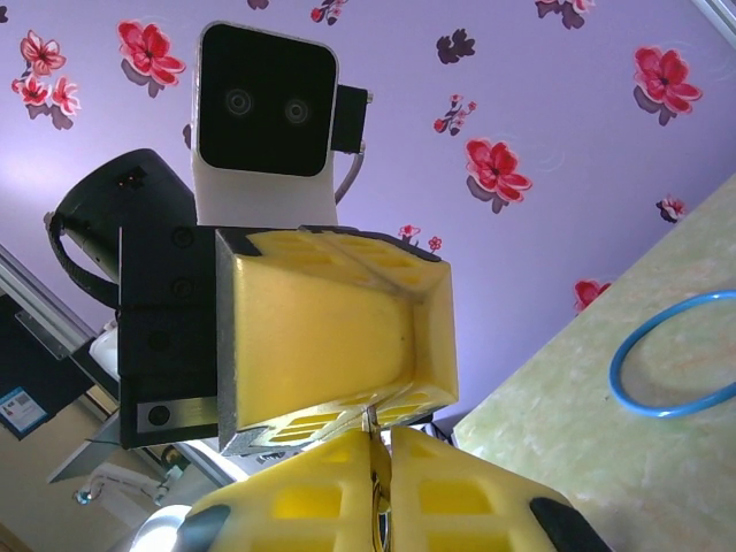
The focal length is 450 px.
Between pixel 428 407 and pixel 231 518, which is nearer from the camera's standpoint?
pixel 231 518

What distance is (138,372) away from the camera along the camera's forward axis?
0.13 meters

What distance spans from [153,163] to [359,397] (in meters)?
0.18

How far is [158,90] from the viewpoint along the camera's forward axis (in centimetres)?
67.3

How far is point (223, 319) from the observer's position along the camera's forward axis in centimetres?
10.4

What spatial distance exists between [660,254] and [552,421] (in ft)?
0.90

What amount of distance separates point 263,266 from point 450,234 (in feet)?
2.07

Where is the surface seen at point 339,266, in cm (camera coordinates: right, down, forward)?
(-0.6, -0.2, 9.0)

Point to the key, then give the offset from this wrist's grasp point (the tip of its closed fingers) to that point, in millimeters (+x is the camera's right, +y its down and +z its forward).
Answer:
[370,428], offset (-2, -6, -4)

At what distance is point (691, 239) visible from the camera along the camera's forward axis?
0.55 meters

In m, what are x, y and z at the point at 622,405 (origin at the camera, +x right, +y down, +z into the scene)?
(0.243, 0.124, 0.429)

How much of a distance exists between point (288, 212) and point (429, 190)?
1.835 feet

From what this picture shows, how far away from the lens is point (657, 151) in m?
0.67

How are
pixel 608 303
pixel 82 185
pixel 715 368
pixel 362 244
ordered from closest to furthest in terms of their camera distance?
pixel 362 244, pixel 82 185, pixel 715 368, pixel 608 303

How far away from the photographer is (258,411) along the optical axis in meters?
0.08

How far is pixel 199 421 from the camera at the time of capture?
0.450 feet

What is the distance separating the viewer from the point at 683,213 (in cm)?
68.2

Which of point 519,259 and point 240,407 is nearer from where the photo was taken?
point 240,407
